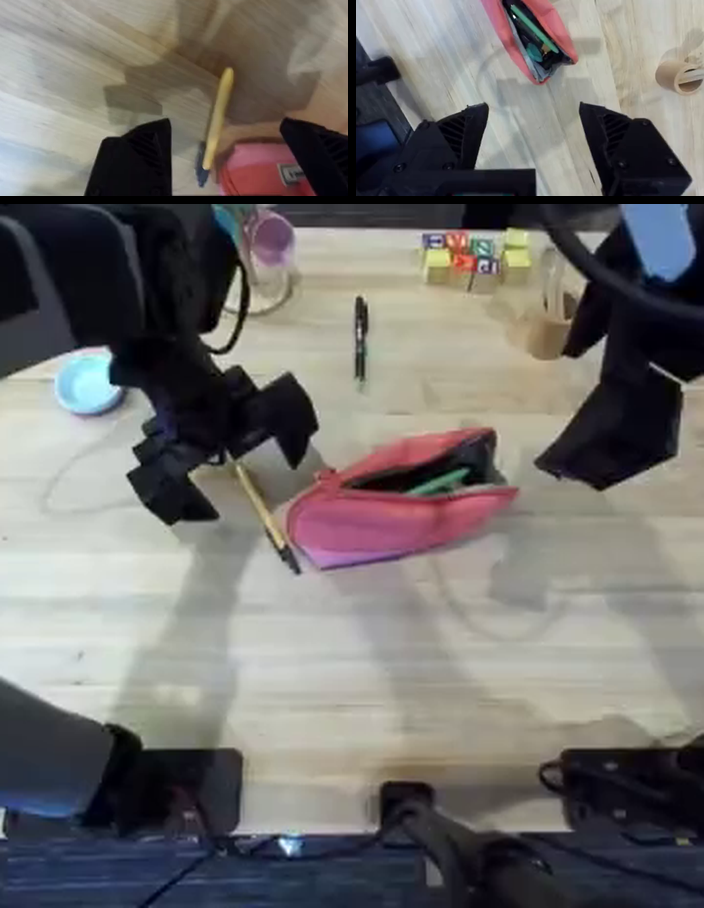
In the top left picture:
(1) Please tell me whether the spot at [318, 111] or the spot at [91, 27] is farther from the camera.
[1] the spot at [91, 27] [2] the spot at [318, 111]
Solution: 2
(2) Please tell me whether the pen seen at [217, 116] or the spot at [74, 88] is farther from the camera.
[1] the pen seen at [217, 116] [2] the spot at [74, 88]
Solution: 1
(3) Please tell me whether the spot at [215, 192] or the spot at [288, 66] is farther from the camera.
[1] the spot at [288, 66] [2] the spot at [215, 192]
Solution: 2
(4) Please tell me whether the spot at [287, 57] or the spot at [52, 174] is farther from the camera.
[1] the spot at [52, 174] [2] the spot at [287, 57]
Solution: 1
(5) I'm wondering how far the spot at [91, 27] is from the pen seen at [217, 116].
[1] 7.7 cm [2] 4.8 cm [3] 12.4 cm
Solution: 3
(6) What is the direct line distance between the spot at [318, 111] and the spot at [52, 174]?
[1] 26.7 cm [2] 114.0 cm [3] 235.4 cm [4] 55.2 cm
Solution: 1
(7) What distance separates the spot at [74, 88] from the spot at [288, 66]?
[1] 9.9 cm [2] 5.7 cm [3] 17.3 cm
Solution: 3
